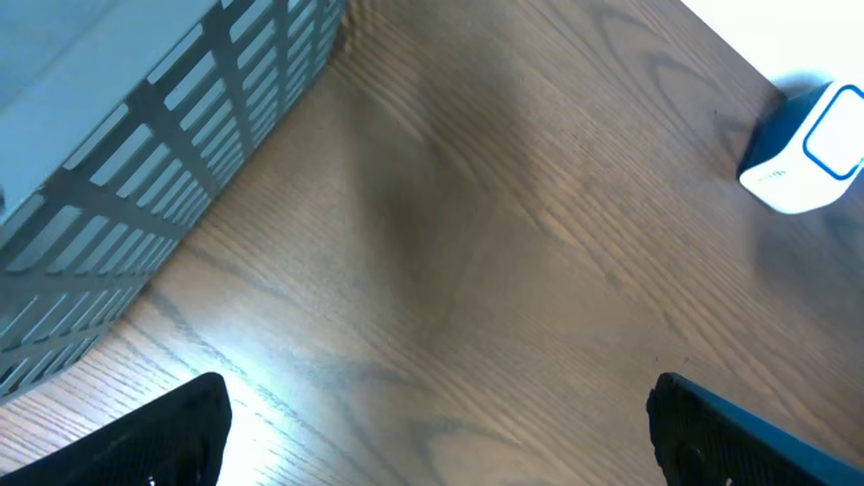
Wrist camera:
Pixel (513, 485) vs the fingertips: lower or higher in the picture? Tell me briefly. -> In the picture, pixel (513, 485) appears lower than the fingertips.
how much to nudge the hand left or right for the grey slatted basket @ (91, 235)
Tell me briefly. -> Should be 14.5 cm left.
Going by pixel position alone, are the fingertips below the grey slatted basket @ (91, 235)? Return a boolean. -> True.
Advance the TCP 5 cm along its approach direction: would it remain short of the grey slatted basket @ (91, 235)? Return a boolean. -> true
